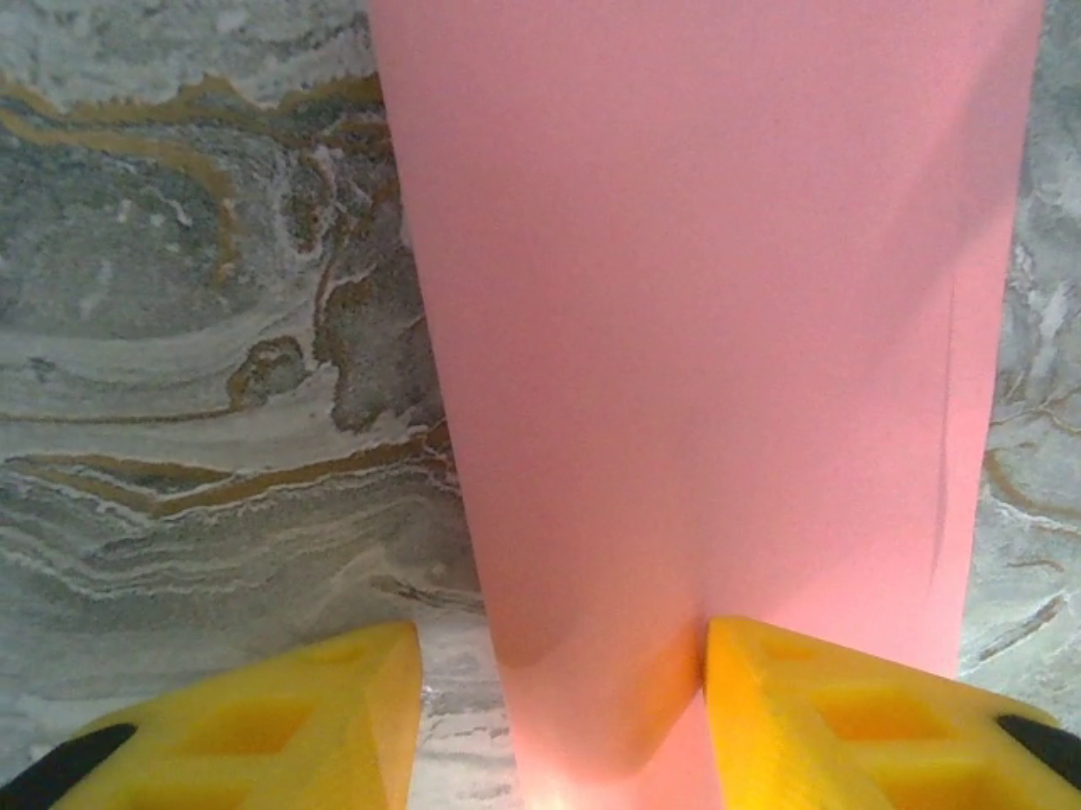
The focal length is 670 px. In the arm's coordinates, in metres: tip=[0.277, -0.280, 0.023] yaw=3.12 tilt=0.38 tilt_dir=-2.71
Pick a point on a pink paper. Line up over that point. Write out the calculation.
Pink paper: at (711, 226)
Going straight down, the gripper lands at: (541, 625)
Offset right in the image: about 0.024 m
Offset up in the image: about 0.058 m
Image right, in the arm's axes = (cos(yaw), sin(yaw)) = (cos(3.12), sin(3.12)) = (-1.000, 0.022)
Image up, in the arm's axes = (-sin(yaw), cos(yaw)) = (-0.022, -1.000)
Move = offset right * image right + offset up * image up = 0.024 * (-1.000, 0.022) + 0.058 * (-0.022, -1.000) = (-0.025, -0.057) m
Goal = tip + move = (0.277, -0.280) + (-0.025, -0.057) = (0.252, -0.337) m
Length of the move = sqrt((-0.025)^2 + (-0.057)^2) = 0.062 m
Lined up before moving (within 0.02 m)? 0.062 >= 0.02, so no
